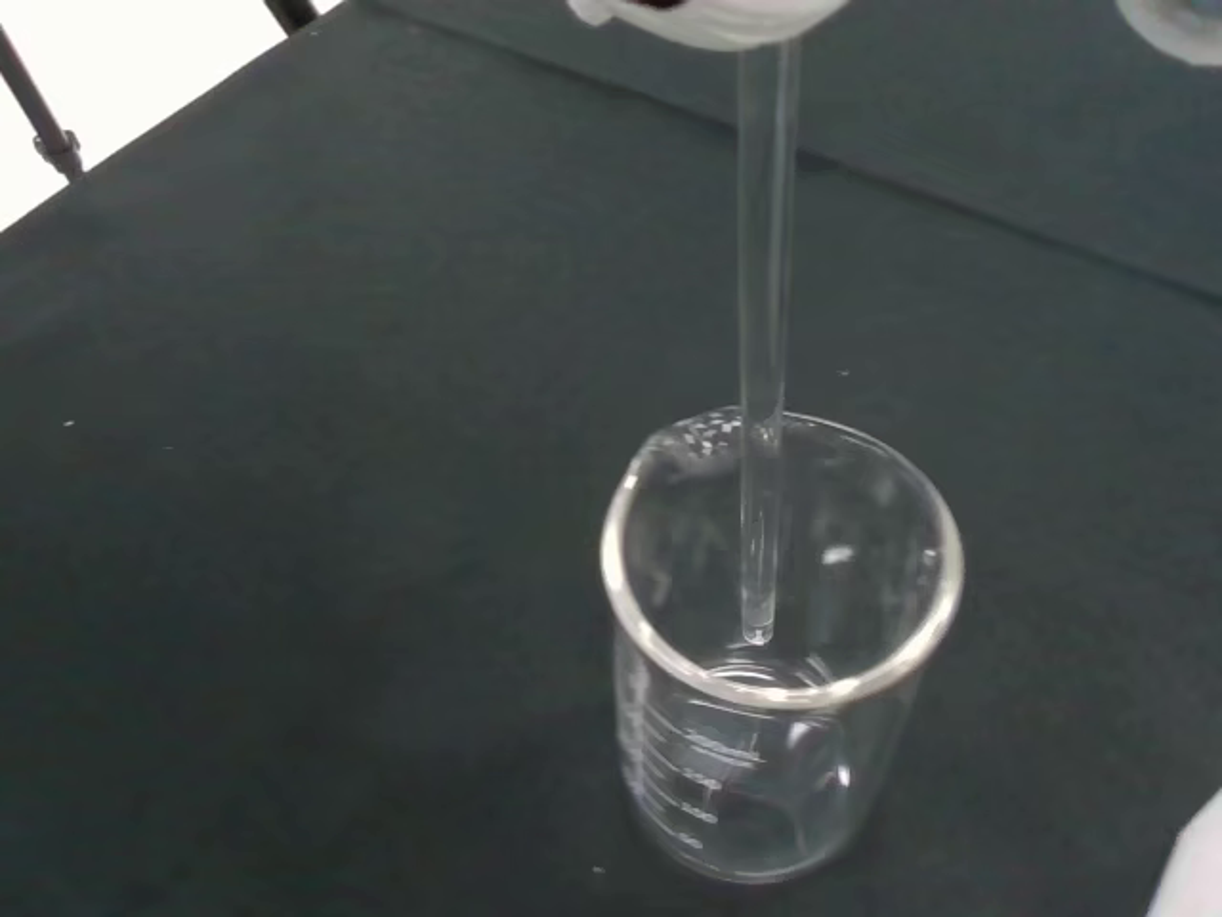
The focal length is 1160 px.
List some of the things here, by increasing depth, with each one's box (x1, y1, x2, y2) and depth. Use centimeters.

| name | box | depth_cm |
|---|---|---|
| clear glass beaker | [601, 409, 964, 883] | 22.7 |
| black tripod | [0, 0, 317, 181] | 101.3 |

